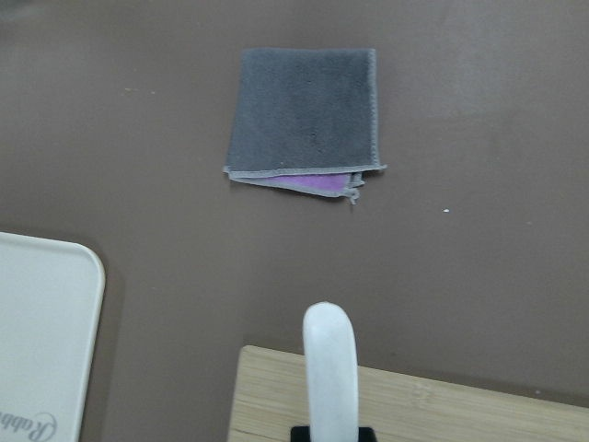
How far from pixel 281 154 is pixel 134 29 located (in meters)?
0.210

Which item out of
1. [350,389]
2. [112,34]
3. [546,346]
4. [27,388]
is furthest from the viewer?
[112,34]

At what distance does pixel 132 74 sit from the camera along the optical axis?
42.1cm

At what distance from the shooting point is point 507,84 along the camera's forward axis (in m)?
0.347

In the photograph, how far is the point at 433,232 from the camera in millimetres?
344

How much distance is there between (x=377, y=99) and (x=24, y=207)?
0.359 metres

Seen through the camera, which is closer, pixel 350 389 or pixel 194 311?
pixel 350 389

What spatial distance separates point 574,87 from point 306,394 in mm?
322

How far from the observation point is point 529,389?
315mm

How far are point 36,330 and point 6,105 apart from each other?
0.778 ft

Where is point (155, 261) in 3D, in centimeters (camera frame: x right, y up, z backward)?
(-12.8, -3.8, -39.0)

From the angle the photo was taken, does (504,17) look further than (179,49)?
No

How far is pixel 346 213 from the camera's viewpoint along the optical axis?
0.360 meters

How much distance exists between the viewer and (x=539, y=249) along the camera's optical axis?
326 mm

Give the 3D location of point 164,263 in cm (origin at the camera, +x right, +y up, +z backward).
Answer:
(-12.0, -4.0, -38.8)

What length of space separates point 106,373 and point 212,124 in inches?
9.69

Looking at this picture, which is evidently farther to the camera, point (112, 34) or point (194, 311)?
point (112, 34)

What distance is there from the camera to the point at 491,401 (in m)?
0.305

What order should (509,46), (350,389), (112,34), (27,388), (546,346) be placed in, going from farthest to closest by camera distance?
(112,34) > (27,388) > (509,46) > (546,346) > (350,389)

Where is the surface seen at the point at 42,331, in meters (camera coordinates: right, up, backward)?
(-0.239, -0.106, -0.401)

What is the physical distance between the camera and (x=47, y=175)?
425 mm

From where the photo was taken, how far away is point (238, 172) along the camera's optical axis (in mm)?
371

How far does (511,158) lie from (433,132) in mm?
64
